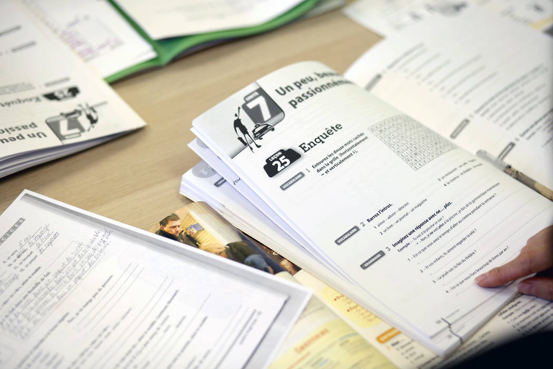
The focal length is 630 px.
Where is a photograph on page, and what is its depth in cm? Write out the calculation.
Position in the image: (219, 238)
Endpoints: (166, 216), (296, 270)
Size in pixels = √((296 − 166)² + (270 − 216)²) = 141 px
Physical size ≈ 11.5 cm
Depth = focal length × physical size / size in pixels = 630 × 11.5 / 141 = 51.4 cm
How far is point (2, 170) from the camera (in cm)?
55.9
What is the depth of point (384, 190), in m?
0.517
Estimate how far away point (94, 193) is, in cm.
57.0
